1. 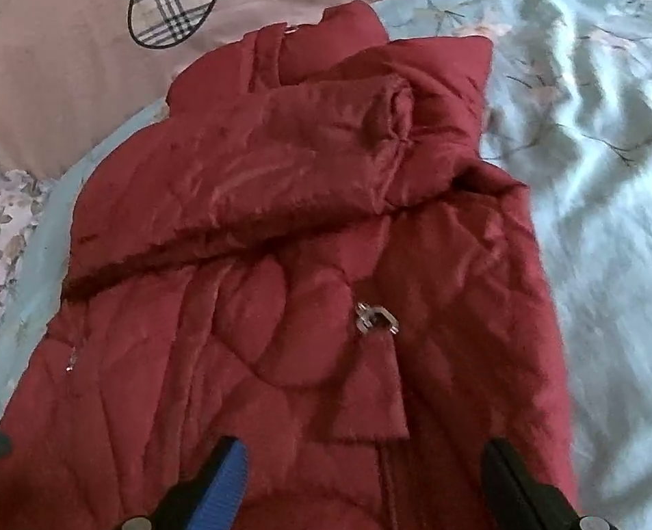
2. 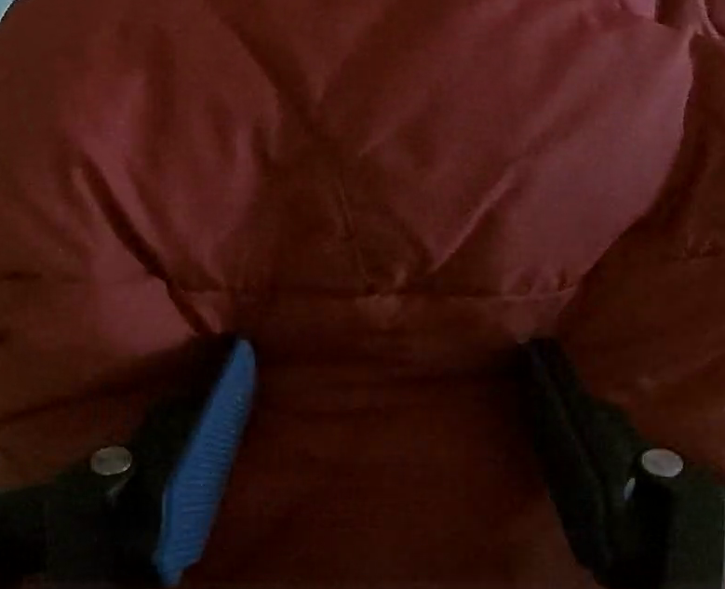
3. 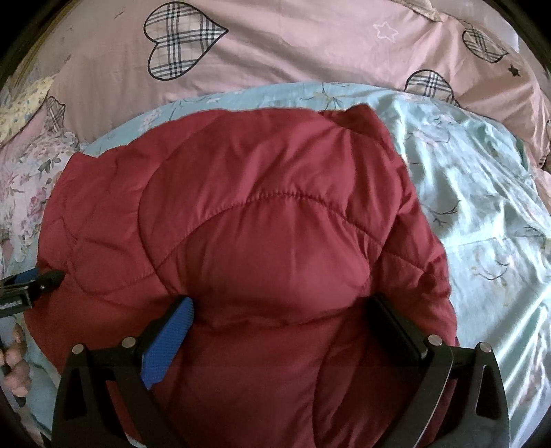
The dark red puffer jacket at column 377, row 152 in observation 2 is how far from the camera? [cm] 10 cm
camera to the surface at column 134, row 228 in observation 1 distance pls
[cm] 32 cm
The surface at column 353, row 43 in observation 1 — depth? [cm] 40 cm
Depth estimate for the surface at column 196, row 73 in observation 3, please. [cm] 34 cm
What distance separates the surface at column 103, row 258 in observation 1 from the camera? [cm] 33 cm
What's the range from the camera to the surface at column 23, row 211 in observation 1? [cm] 68 cm
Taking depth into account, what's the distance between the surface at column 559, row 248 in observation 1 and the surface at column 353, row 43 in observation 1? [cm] 31 cm
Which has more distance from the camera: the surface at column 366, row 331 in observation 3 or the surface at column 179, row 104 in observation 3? the surface at column 179, row 104 in observation 3
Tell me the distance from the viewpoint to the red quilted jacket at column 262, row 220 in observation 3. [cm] 11 cm
